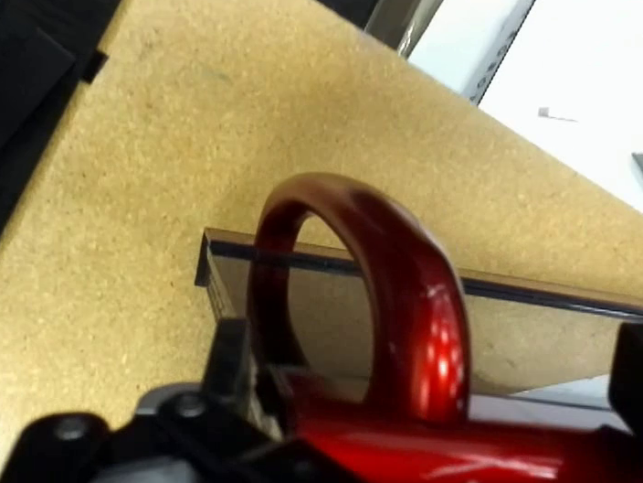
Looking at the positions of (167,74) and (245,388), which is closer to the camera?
(245,388)

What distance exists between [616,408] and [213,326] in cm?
28.4

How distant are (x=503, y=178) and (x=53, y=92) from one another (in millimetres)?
883

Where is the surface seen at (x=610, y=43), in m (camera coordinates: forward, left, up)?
(0.718, -0.304, 0.208)

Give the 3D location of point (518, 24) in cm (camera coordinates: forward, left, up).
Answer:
(74.1, -21.4, 23.6)

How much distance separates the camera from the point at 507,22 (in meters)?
0.76

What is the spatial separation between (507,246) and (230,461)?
376mm

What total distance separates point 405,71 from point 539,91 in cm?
35.1

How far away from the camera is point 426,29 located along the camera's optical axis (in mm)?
797

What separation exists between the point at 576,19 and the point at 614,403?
63.6 centimetres

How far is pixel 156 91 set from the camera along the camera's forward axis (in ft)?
1.23

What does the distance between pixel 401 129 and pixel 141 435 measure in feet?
1.07

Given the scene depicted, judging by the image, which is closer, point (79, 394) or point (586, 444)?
point (586, 444)

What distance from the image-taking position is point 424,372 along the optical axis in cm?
13.5

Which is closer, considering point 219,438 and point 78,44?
point 219,438

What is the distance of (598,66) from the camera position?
0.72 m

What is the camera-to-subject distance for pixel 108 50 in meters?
0.37

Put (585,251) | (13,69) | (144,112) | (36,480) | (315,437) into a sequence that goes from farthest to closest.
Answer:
(13,69) → (585,251) → (144,112) → (315,437) → (36,480)

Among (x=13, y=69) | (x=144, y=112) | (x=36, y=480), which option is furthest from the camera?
(x=13, y=69)

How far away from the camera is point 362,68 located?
1.310ft

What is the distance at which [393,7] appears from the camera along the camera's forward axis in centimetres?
100.0

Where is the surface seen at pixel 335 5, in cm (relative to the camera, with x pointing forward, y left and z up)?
(113.4, -2.3, 39.5)

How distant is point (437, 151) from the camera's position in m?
0.42
